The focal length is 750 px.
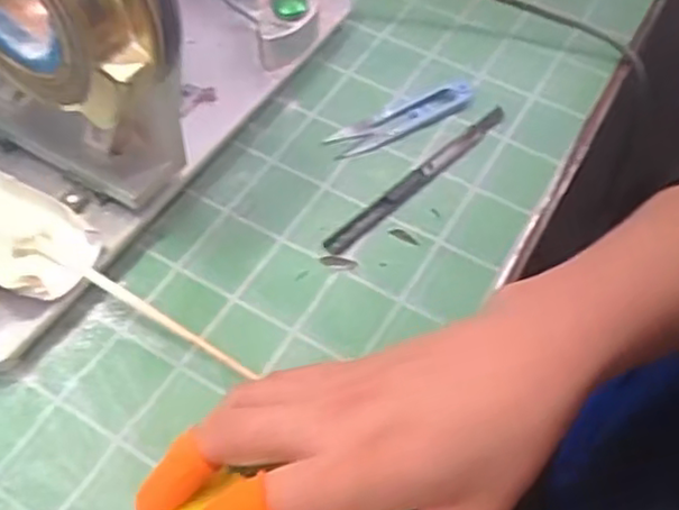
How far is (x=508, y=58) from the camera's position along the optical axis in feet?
1.744

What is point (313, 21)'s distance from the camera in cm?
47.7

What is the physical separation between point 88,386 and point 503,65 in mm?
348

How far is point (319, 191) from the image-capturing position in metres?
0.450

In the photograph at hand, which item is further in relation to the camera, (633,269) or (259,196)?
(259,196)

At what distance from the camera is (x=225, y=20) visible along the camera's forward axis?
50.8 cm

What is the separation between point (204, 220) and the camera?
1.430ft

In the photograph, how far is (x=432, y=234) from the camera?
1.433 feet

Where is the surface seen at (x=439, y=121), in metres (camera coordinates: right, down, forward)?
(0.064, -0.086, 0.488)

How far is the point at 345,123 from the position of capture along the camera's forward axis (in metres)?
0.484

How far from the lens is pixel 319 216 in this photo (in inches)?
17.27

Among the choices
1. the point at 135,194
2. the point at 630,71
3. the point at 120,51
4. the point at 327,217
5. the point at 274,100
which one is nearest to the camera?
the point at 120,51

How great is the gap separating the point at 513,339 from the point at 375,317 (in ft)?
0.373

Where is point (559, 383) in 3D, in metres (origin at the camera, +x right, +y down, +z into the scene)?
(0.084, 0.049, 0.290)

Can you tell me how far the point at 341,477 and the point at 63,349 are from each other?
0.180 m

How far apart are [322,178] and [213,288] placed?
10.0cm

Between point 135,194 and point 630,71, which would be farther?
point 630,71

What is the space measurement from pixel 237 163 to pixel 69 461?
0.658ft

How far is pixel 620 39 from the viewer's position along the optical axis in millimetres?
553

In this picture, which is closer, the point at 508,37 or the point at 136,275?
the point at 136,275

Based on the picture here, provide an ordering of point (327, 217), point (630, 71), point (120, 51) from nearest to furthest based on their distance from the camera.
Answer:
1. point (120, 51)
2. point (327, 217)
3. point (630, 71)

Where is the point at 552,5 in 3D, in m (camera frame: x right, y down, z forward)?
(0.161, -0.189, 0.575)

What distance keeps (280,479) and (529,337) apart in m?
0.112
